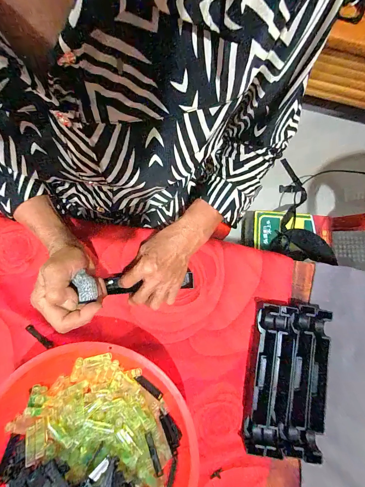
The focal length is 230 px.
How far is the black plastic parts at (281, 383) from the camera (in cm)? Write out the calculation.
Edges: (291, 302), (280, 459)
Real size ≈ 22.2 cm
Size in pixels = sqrt((291 - 280)^2 + (459 - 302)^2) = 157 px
Depth = focal length * real size / size in pixels = 230 * 22.2 / 157 = 32.5 cm
